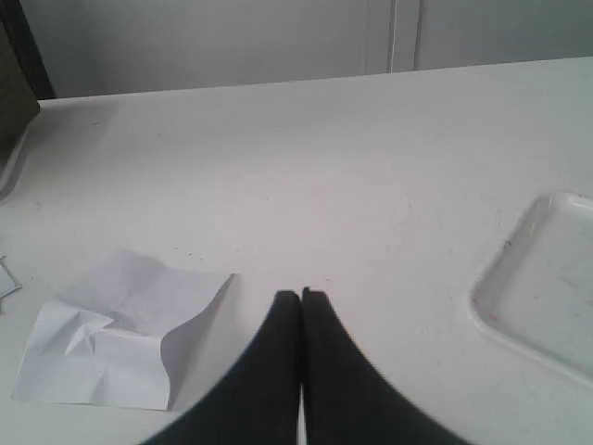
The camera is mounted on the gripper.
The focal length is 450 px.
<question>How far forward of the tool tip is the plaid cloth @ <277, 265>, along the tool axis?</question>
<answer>I don't see the plaid cloth anywhere in the frame.</answer>
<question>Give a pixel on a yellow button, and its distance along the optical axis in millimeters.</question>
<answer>This photo doesn't show any yellow button.</answer>
<question>Does this frame include the tray?</question>
<answer>yes</answer>
